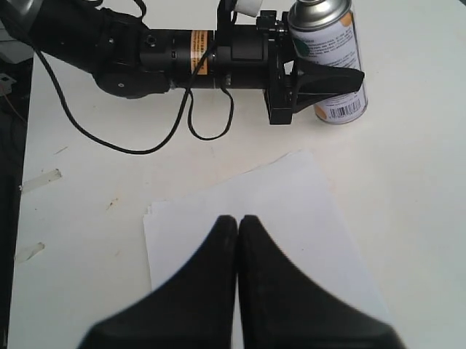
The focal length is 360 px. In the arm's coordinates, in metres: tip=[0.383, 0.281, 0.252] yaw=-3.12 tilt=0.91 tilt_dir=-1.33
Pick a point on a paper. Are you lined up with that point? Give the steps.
Paper: at (287, 193)
Spot straight below the gripper: (303, 331)
Error right in the picture ~ -0.005 m
Error up in the picture ~ 0.146 m
Picture right, in the arm's axes = (cos(yaw), sin(yaw)) = (cos(-3.12), sin(-3.12)) = (-1.000, -0.022)
Picture up, in the arm's axes = (-sin(yaw), cos(yaw)) = (0.022, -1.000)
Move = error right * picture right + error up * picture up = -0.005 * (-1.000, -0.022) + 0.146 * (0.022, -1.000) = (0.008, -0.146) m
Goal = tip + move = (0.383, 0.281) + (0.008, -0.146) = (0.391, 0.135) m
Length of the move = sqrt(0.008**2 + (-0.146)**2) = 0.146 m
Lined up (within 0.02 m)? 0.146 >= 0.02, so no
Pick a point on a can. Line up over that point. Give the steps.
Can: at (322, 25)
Spot straight below the gripper: (303, 331)
Error right in the picture ~ 0.050 m
Error up in the picture ~ 0.224 m
Picture right, in the arm's axes = (cos(yaw), sin(yaw)) = (cos(-3.12), sin(-3.12)) = (-1.000, -0.022)
Picture up, in the arm's axes = (-sin(yaw), cos(yaw)) = (0.022, -1.000)
Move = error right * picture right + error up * picture up = 0.050 * (-1.000, -0.022) + 0.224 * (0.022, -1.000) = (-0.045, -0.225) m
Goal = tip + move = (0.383, 0.281) + (-0.045, -0.225) = (0.338, 0.056) m
Length of the move = sqrt((-0.045)**2 + (-0.225)**2) = 0.229 m
Lined up to begin with (within 0.02 m)? 0.229 >= 0.02, so no
